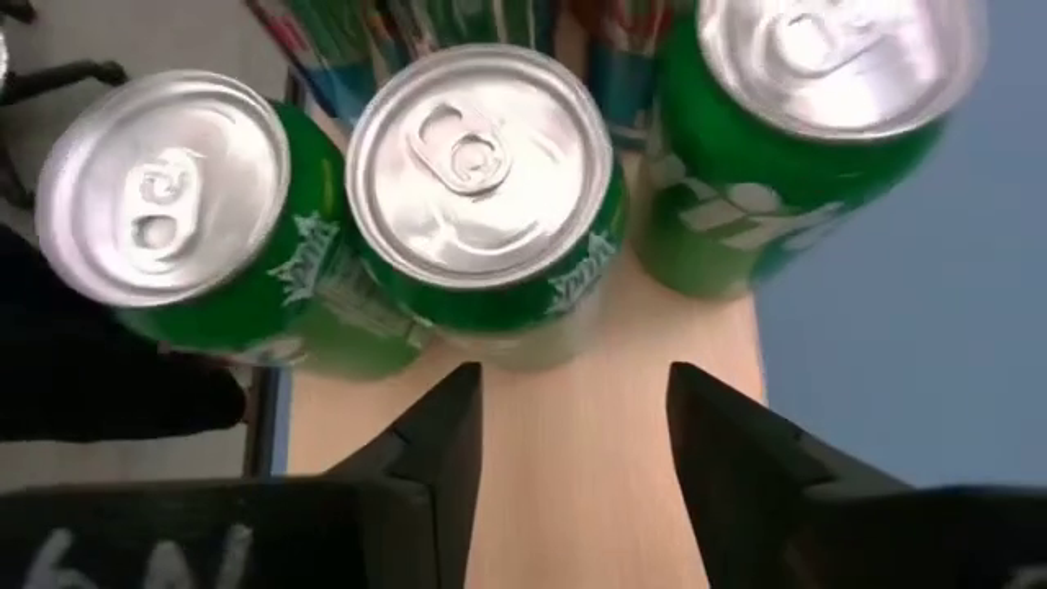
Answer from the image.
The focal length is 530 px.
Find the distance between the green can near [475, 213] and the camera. 10.8 centimeters, roughly.
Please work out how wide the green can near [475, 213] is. Maybe 6.3 centimeters.
